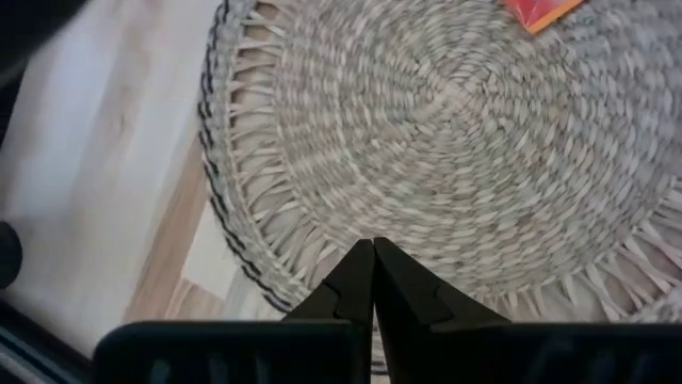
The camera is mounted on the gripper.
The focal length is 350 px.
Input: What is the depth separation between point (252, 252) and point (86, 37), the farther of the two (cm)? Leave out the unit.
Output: 4.5
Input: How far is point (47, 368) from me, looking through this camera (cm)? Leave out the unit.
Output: 29.1
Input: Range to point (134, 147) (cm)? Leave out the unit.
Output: 28.1
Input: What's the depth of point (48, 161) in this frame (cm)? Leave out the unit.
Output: 30.4
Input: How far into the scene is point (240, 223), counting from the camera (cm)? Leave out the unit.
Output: 25.1
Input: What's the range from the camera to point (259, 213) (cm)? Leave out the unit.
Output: 24.7
